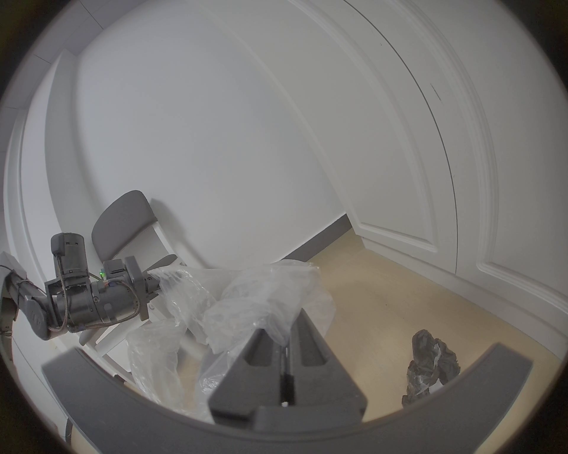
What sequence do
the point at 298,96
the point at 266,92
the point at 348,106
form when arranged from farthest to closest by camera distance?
the point at 266,92, the point at 298,96, the point at 348,106

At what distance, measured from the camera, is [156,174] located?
1.862ft

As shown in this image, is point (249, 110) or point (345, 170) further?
point (249, 110)

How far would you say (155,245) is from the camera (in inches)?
24.50

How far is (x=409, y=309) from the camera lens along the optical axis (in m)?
0.30

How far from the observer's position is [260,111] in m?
0.61

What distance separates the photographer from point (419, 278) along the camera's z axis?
0.35m

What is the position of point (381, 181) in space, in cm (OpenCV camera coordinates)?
(22.7, -10.7, 30.7)

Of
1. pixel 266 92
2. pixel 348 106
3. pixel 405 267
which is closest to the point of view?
pixel 348 106

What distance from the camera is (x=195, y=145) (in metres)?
0.58

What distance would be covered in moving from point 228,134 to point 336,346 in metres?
0.89

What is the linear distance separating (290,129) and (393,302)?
2.638 feet

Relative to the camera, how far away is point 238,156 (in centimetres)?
63.8

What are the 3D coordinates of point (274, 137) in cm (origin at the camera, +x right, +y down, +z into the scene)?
(-3.9, -42.5, 65.3)

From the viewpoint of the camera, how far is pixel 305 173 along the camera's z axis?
0.72m

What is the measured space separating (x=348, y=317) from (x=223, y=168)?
749 mm

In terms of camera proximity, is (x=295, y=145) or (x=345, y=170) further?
(x=295, y=145)

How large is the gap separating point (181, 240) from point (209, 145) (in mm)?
463

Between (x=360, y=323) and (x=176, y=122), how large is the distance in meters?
1.07

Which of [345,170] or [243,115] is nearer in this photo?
[345,170]

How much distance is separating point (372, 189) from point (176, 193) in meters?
0.77

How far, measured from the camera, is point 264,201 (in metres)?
0.70

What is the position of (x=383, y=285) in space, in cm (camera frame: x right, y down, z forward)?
(32.1, 18.3, 41.9)
